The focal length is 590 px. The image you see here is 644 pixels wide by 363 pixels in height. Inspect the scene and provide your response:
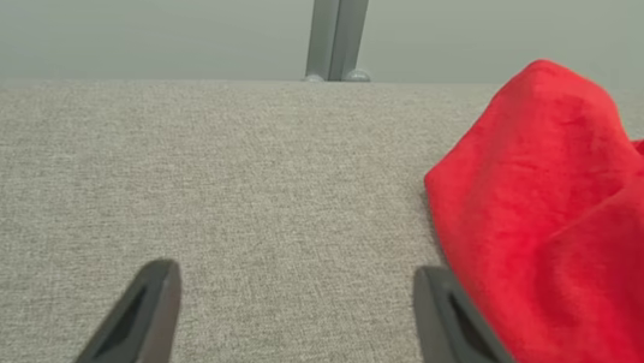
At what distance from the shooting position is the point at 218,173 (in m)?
0.292

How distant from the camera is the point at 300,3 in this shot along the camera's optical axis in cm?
66.5

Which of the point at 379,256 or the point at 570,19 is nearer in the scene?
the point at 379,256

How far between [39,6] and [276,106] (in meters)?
0.335

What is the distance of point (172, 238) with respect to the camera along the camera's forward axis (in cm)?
24.6

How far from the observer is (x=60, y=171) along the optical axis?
0.906 feet

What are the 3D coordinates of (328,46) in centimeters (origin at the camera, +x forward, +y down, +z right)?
(72.9, -16.0, 0.5)

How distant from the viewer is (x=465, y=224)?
254mm

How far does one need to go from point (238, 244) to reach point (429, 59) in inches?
23.49

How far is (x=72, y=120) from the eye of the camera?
321 millimetres

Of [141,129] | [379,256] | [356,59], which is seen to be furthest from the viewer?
[356,59]

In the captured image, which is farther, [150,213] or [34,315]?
[150,213]

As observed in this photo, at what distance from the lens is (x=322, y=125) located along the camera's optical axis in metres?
0.348

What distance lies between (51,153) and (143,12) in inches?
13.90

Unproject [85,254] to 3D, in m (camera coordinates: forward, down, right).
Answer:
(0.230, 0.029, -0.096)

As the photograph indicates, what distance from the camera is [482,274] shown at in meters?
0.230

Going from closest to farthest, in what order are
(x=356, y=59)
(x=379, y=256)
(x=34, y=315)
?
(x=34, y=315) < (x=379, y=256) < (x=356, y=59)

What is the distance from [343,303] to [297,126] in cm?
13.8

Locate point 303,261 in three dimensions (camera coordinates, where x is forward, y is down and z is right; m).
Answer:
(0.247, 0.034, -0.008)

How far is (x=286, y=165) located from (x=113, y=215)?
0.094 meters

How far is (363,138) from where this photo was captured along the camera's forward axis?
0.342 metres

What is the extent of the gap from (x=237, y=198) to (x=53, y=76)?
41.5 cm
